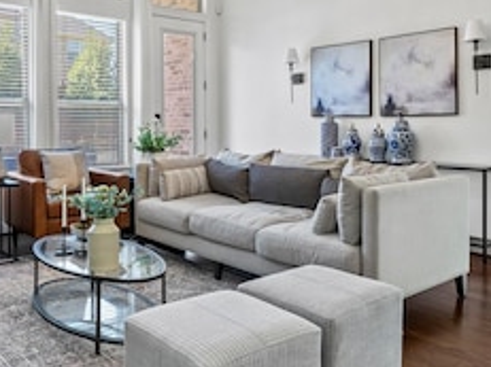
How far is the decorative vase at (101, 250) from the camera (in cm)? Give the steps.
Opposite edges: (103, 219), (104, 275)
True span ≈ 29.1 cm
Span in pixels = √((104 - 103)² + (275 - 219)²) = 56 px
Focal length ≈ 550 px
Depth = focal length · true span / span in pixels = 550 · 29.1 / 56 = 285.8 cm
